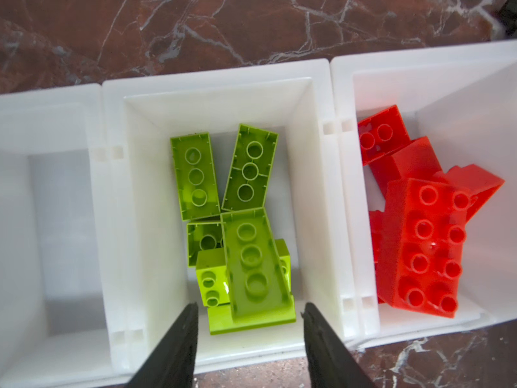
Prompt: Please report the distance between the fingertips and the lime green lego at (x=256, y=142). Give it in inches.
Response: ~4.6 inches.

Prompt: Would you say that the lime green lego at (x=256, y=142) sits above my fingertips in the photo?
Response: Yes.

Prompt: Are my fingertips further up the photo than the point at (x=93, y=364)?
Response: Yes.

